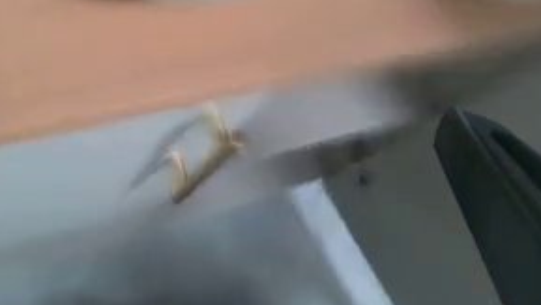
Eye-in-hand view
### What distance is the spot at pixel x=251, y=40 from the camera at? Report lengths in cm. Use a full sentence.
Relative to the camera, the spot at pixel x=251, y=40 sits at a depth of 30.5 centimeters.

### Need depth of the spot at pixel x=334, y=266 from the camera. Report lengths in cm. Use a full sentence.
The camera is separated from the spot at pixel x=334, y=266 by 121.6 centimeters.

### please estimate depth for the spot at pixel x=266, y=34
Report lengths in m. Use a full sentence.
Along the camera's viewing axis, the spot at pixel x=266, y=34 is 0.309 meters out.

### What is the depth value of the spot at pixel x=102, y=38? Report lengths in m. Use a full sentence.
The spot at pixel x=102, y=38 lies at roughly 0.274 meters from the camera.

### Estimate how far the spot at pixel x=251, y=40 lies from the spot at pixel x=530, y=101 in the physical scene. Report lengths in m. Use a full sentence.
The 3D distance between the spot at pixel x=530, y=101 and the spot at pixel x=251, y=40 comes to 0.516 meters.

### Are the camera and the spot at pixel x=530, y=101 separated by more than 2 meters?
No.

